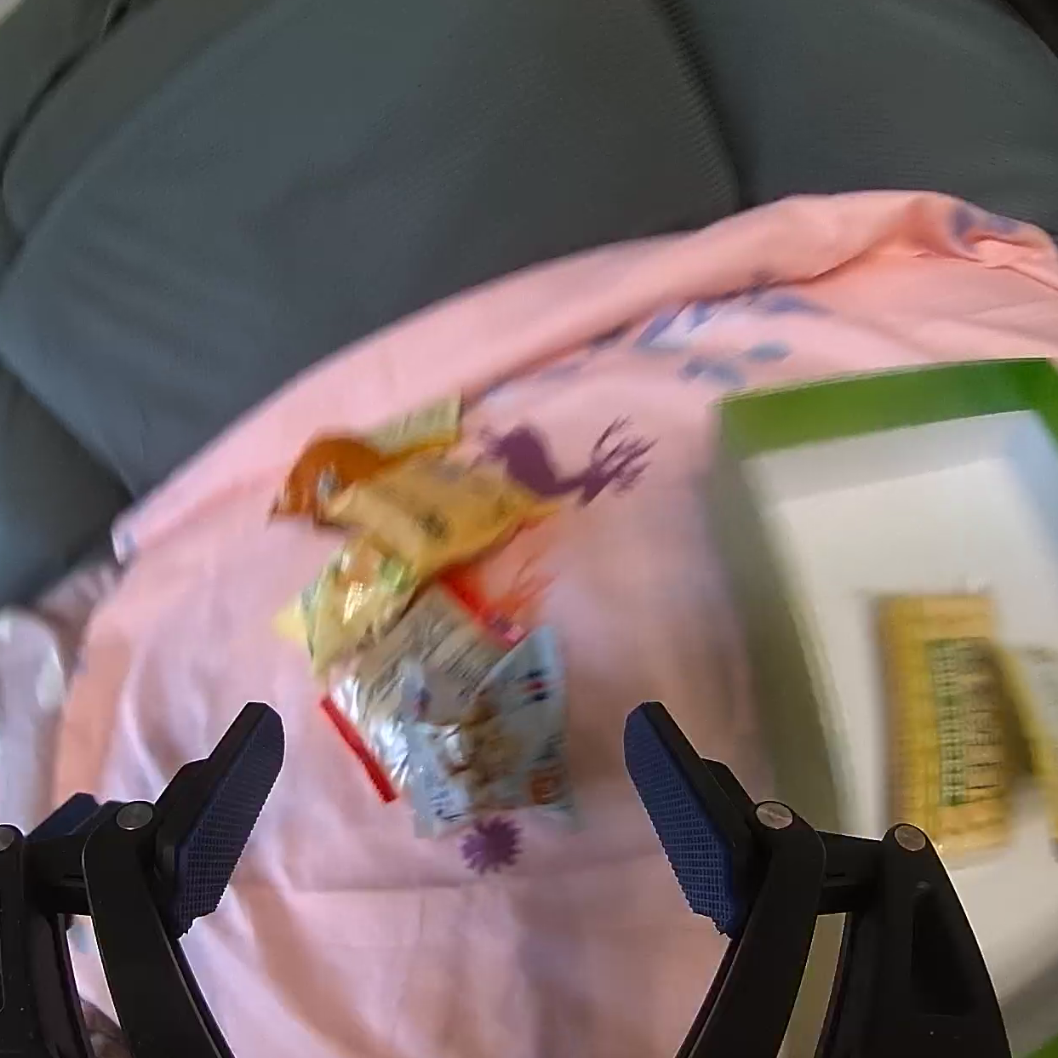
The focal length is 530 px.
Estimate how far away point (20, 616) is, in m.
0.491
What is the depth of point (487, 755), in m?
0.169
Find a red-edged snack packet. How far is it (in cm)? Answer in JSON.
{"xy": [448, 632], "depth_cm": 24.3}
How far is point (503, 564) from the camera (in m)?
0.262
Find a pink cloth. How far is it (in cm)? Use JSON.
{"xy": [354, 959], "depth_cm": 18.2}
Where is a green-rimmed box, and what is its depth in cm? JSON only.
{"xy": [860, 529], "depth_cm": 18.3}
